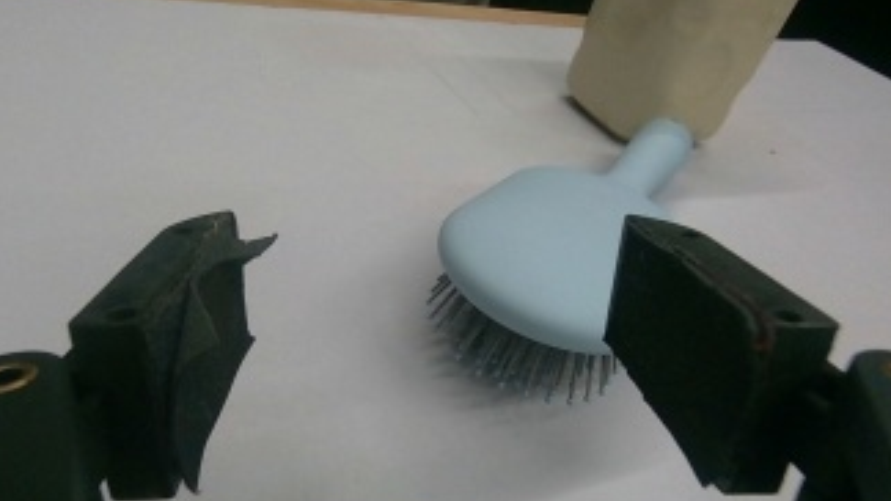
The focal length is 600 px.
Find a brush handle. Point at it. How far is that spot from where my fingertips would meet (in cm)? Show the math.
Where the fingertips would meet: at (425, 269), depth ≈ 10.8 cm
Brush handle: at (658, 147), depth ≈ 28.7 cm
Ahead = object depth - fingertip depth = 28.7 - 10.8 = 17.9 cm
Right of the fingertips ≈ 12.0 cm
Down from the fingertips ≈ -6.7 cm
Distance = sqrt(ahead^2 + right^2 + down^2) = sqrt(17.9^2 + 12.0^2 + (-6.7)^2) = 22.6 cm
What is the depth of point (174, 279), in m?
0.08
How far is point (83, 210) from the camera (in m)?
0.22
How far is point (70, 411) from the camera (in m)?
0.07
